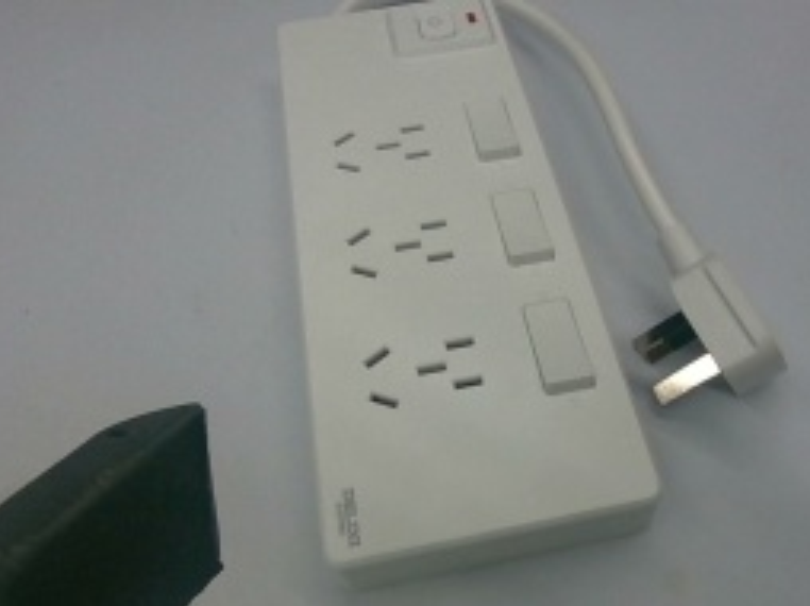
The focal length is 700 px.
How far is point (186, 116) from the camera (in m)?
0.280
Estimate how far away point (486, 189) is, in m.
0.222
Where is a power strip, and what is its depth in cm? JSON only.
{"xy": [486, 464], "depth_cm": 17.8}
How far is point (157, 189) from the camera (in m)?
0.261
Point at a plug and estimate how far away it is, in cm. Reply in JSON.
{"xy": [715, 320], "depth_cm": 18.7}
